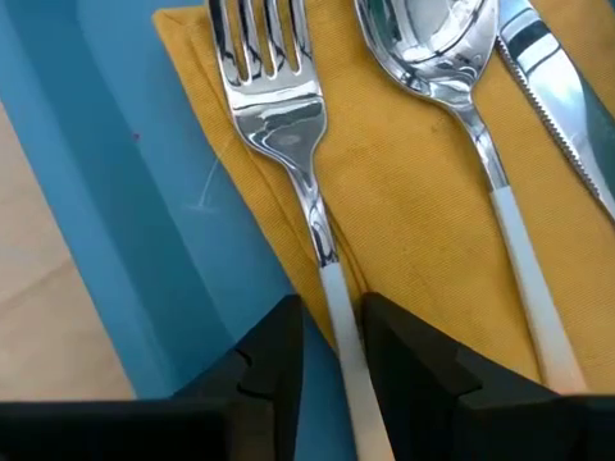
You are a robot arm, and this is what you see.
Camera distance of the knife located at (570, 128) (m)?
0.112 meters

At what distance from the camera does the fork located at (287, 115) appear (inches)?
4.2 inches

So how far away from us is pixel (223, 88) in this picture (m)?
0.108 meters

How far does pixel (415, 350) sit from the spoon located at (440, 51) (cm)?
7.9 centimeters

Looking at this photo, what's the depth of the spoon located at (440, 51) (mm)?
111 millimeters

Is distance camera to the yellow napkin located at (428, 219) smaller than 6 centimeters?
No

